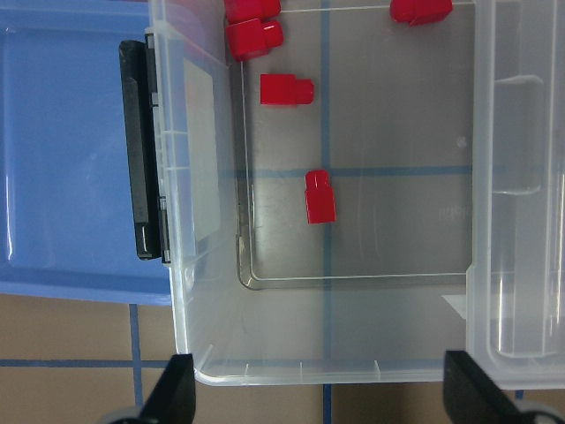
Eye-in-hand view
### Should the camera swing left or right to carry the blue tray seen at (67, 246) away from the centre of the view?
Right.

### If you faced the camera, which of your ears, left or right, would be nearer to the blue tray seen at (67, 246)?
Right.

